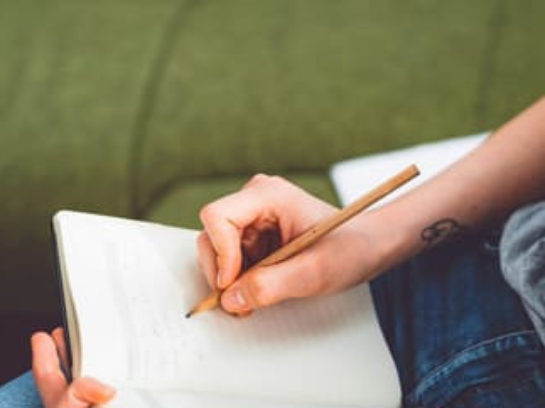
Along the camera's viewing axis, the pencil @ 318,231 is 31.5in out.
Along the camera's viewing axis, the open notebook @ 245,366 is 31.8in out.
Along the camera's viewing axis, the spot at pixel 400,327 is 34.5in out.
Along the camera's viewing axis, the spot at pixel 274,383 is 31.7in out.
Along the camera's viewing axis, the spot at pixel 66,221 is 32.4in out.
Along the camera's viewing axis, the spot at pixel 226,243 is 31.8in out.
